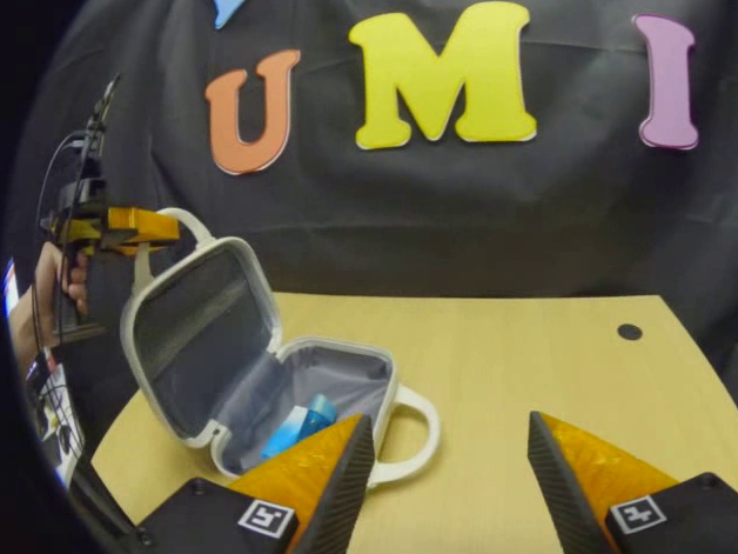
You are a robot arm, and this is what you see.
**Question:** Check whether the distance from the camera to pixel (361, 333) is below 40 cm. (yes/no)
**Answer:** no

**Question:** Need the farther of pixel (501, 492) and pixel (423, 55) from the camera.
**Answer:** pixel (423, 55)

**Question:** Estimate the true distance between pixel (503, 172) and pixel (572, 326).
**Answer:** 38.8 cm

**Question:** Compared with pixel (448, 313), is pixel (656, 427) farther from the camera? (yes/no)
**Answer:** no

